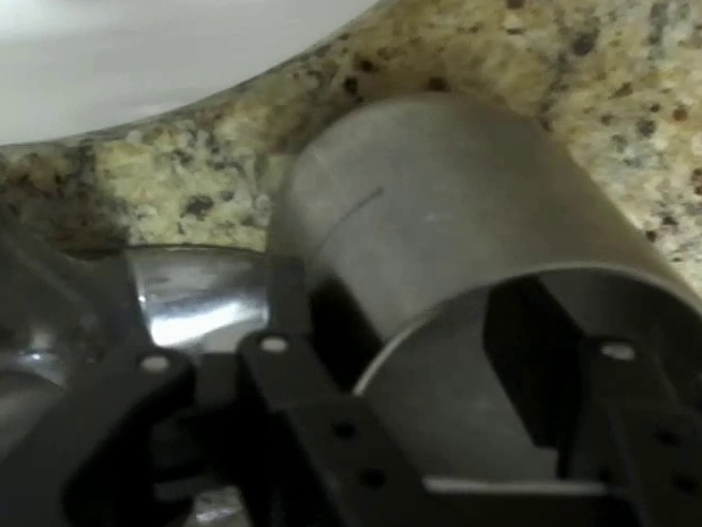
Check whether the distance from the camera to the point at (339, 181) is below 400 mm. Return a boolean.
true
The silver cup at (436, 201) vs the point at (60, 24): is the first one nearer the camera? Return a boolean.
true
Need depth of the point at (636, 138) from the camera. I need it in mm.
Depth: 250 mm.
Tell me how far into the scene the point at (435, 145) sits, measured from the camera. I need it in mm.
176 mm from the camera.
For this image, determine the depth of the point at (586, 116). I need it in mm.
245 mm, roughly.
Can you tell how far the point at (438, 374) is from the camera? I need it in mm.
It's roughly 213 mm from the lens.
